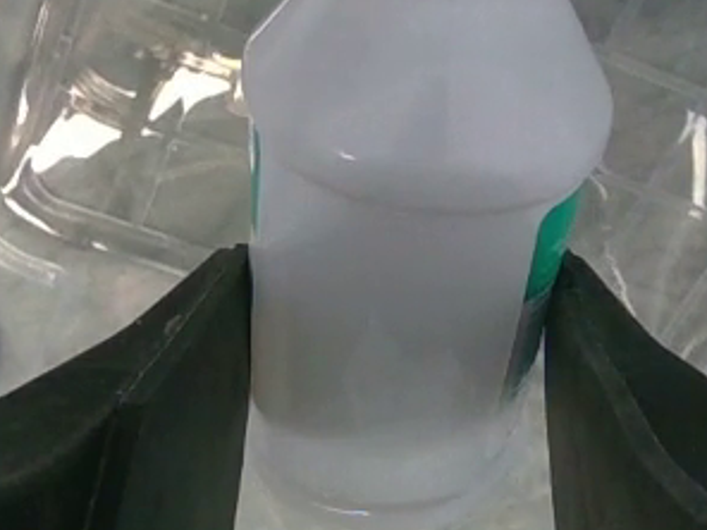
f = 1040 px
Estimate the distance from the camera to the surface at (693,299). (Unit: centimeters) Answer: 21.2 centimeters, roughly.
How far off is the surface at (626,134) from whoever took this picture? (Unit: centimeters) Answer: Estimated at 18.9 centimeters.
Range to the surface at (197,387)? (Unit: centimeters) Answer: About 11.1 centimeters.
